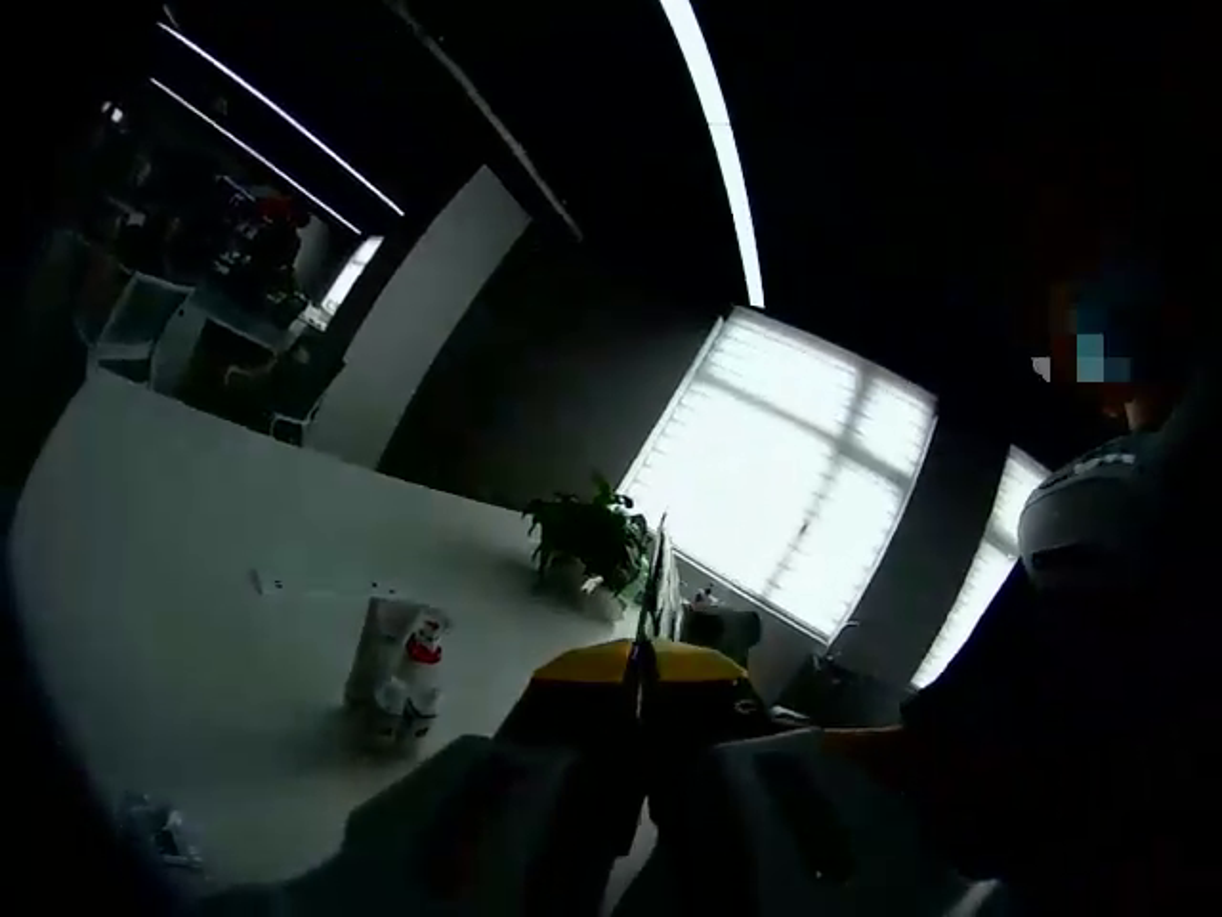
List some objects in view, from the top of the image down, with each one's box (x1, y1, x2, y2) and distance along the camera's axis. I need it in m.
1. green potted plant: [523, 476, 651, 617]; 1.133 m
2. white power strip: [252, 567, 416, 602]; 0.451 m

